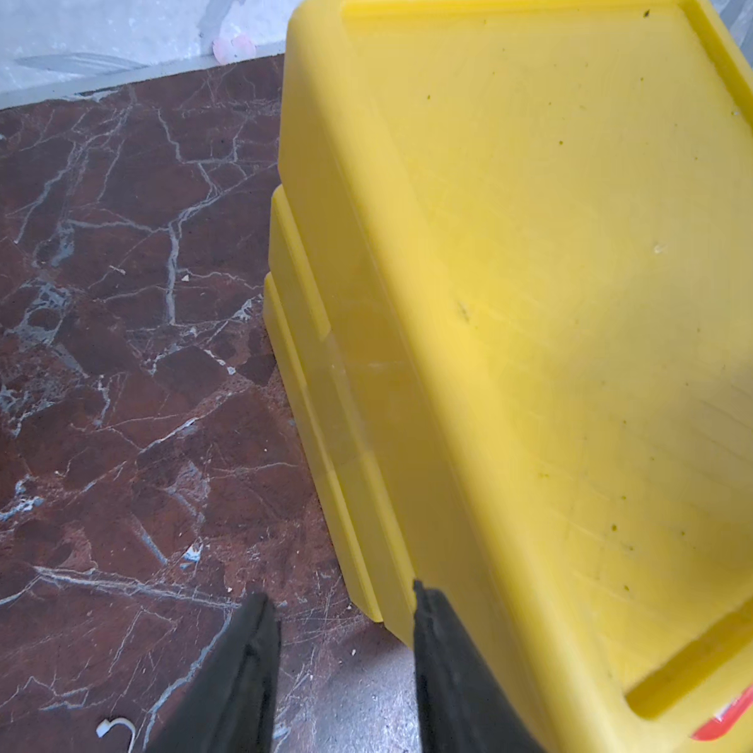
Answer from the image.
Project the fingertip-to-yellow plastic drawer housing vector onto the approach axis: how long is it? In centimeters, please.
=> 4.4
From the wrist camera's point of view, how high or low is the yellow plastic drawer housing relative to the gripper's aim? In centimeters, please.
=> 3.4 up
